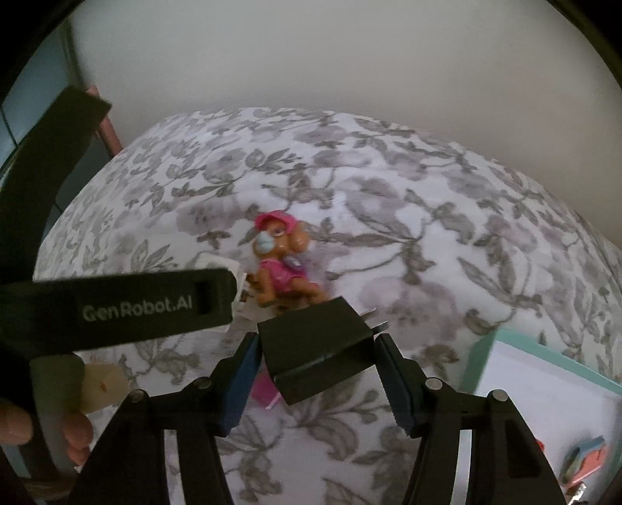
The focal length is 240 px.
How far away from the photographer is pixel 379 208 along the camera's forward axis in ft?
0.650

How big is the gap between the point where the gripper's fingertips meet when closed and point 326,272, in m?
0.064

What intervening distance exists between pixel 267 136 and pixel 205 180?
0.384ft

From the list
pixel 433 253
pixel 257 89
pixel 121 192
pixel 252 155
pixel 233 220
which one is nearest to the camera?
pixel 433 253

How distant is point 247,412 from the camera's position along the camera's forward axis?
0.435ft

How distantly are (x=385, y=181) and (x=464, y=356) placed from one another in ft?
0.597

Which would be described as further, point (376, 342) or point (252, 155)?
point (252, 155)

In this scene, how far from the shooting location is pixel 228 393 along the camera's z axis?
6.9 centimetres

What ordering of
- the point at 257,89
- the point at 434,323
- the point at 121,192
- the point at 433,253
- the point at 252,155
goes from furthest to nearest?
the point at 257,89 → the point at 121,192 → the point at 252,155 → the point at 433,253 → the point at 434,323

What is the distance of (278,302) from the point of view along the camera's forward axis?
15.5cm

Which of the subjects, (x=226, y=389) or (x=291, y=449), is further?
(x=291, y=449)

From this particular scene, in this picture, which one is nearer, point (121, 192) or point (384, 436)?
point (384, 436)

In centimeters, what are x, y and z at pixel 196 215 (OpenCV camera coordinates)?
(-12.3, -6.0, 22.1)

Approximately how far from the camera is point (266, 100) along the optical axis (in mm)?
399

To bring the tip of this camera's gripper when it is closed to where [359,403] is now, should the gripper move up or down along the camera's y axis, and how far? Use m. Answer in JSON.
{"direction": "down", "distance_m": 0.043}

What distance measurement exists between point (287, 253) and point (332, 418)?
0.113m

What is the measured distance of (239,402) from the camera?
7.4 centimetres

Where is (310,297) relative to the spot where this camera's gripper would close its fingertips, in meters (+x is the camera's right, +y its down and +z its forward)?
(-0.005, -0.021, 0.029)

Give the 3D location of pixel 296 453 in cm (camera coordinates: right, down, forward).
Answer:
(-1.2, 11.1, 11.7)

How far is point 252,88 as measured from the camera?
1.273 feet

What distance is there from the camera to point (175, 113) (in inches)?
20.65

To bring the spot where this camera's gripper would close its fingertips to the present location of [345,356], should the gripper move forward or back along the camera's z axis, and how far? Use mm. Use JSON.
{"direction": "back", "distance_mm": 28}

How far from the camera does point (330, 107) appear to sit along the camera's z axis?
360 mm

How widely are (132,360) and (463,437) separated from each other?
0.257 m

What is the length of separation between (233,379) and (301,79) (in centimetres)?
47.5

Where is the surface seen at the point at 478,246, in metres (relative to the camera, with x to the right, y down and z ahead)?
(0.141, -0.024, 0.171)

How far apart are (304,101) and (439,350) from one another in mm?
456
